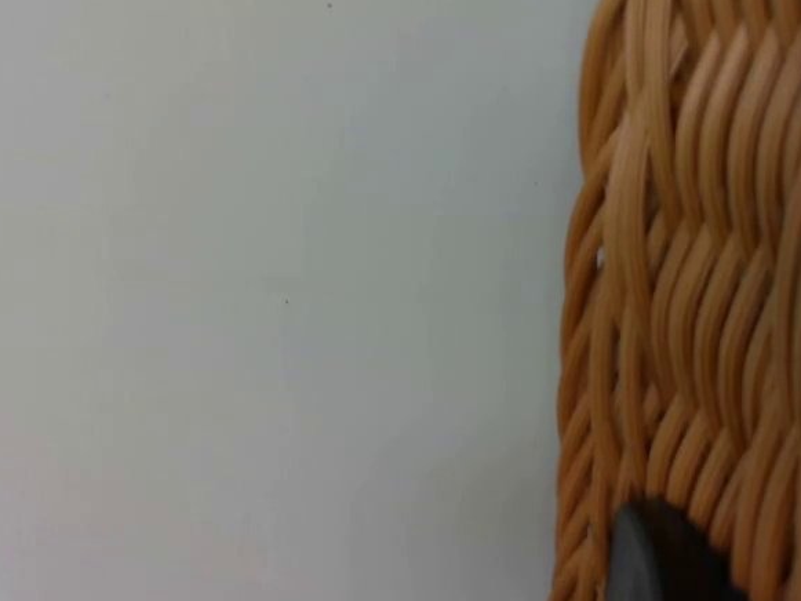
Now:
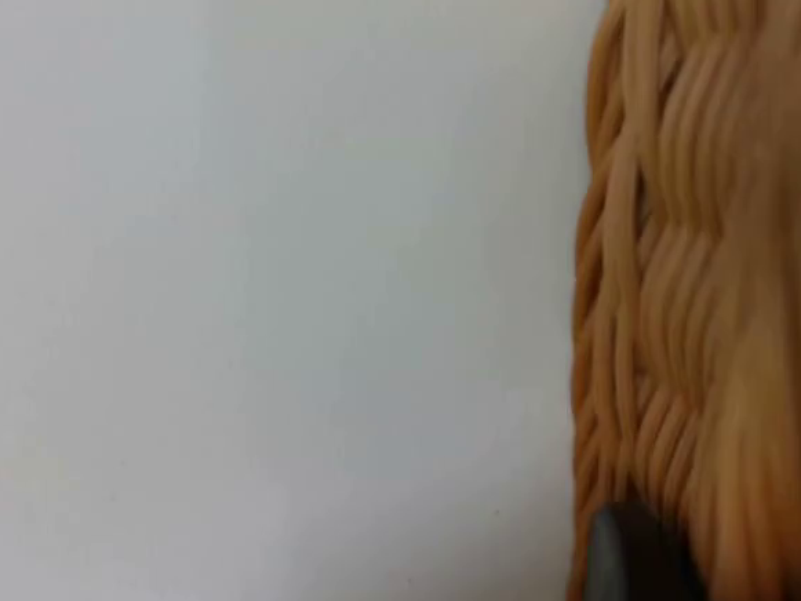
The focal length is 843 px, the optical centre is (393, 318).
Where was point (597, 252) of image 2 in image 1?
moved
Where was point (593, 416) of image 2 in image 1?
moved
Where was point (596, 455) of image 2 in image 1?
moved
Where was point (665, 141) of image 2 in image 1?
moved
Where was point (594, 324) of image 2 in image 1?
moved
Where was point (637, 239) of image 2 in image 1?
moved
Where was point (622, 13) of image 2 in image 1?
moved
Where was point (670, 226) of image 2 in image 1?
moved
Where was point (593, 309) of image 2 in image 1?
moved
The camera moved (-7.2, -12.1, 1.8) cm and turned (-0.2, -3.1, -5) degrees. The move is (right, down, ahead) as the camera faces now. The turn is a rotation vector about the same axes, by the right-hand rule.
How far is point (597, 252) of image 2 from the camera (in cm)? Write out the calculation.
In image 1: it moved, so can't triangulate
Depth ≈ 13.0 cm
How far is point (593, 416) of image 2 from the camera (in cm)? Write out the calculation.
In image 1: it moved, so can't triangulate
Depth ≈ 13.7 cm
